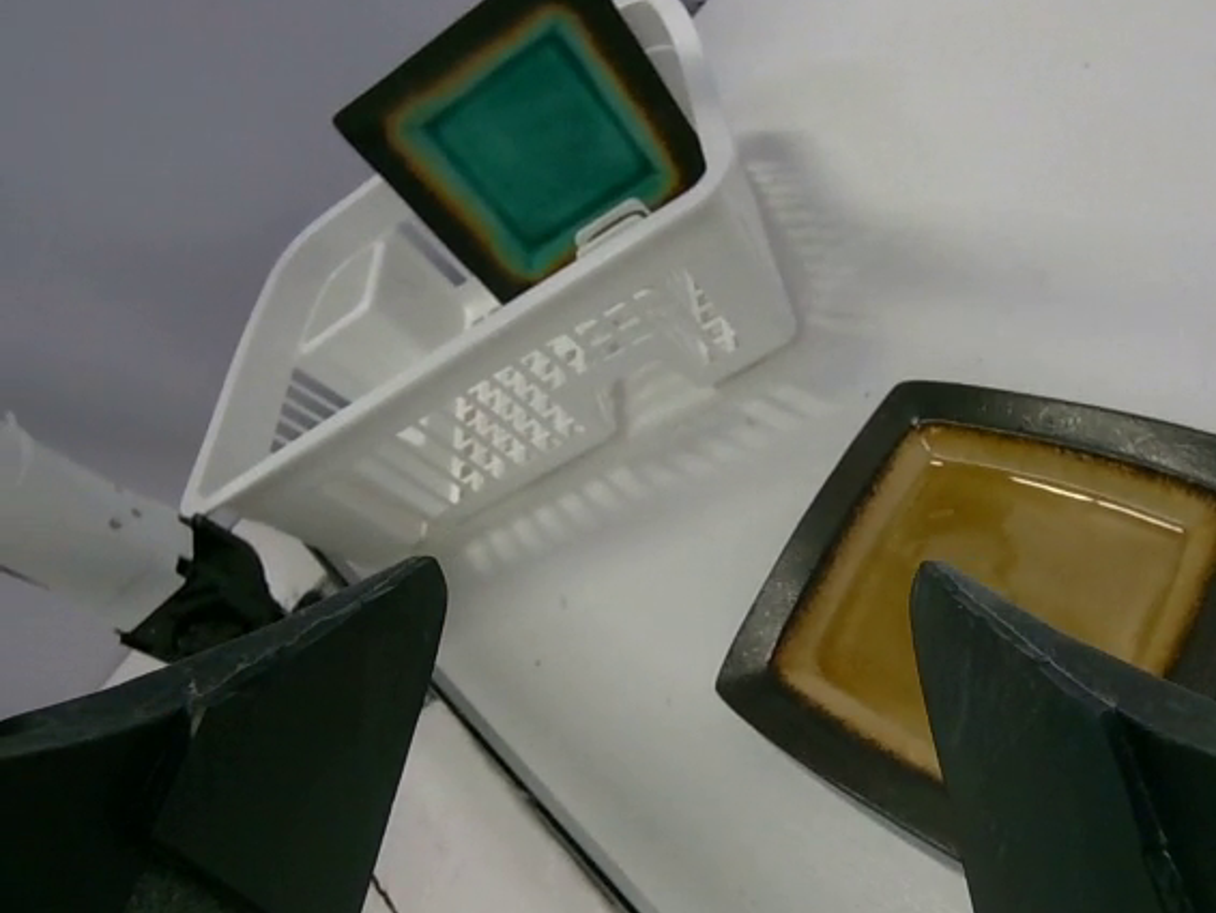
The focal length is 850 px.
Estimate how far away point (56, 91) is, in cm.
62.8
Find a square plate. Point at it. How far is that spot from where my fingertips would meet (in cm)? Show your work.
Where the fingertips would meet: at (673, 577), depth ≈ 14.9 cm
Square plate: at (531, 119), depth ≈ 59.3 cm
Ahead = object depth − fingertip depth = 59.3 − 14.9 = 44.4 cm
Right of the fingertips ≈ -11.8 cm
Down from the fingertips ≈ -26.6 cm
Total distance = √(ahead² + right² + down²) = √(44.4² + (-11.8)² + (-26.6)²) = 53.1 cm
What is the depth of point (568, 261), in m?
0.669
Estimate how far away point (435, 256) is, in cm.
75.8
